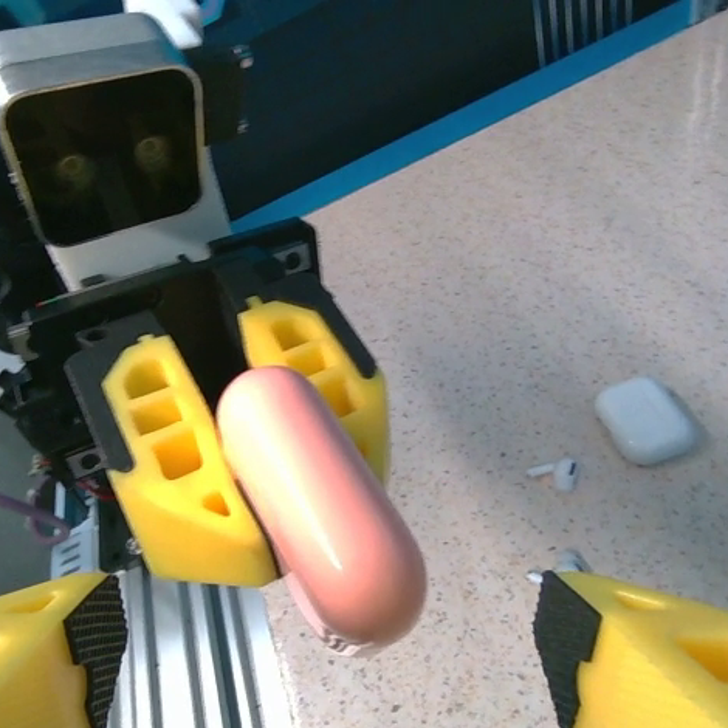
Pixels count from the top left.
Does the white case have a width larger than 4cm? Yes or no?
yes
Estimate depth: the white case. Tell me briefly.
Roughly 37.7cm.
